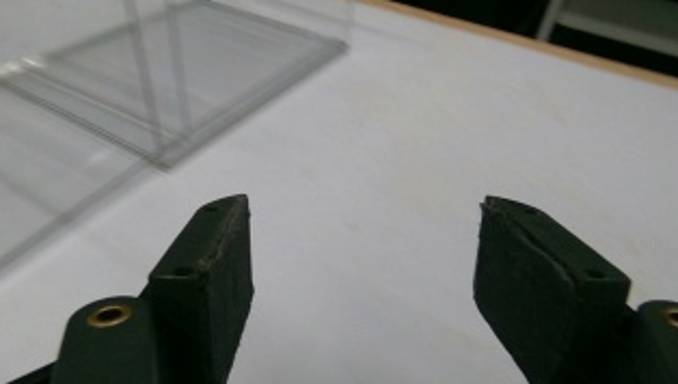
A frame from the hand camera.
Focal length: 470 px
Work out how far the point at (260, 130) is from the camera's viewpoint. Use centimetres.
Approx. 27.6 centimetres.
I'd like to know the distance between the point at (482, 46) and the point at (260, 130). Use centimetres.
Approx. 22.1 centimetres.
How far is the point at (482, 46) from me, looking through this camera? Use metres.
Approx. 0.397 metres.
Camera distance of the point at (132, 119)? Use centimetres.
Approx. 27.2 centimetres.
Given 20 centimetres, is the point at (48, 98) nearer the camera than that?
No.
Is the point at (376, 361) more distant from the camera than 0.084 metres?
Yes.
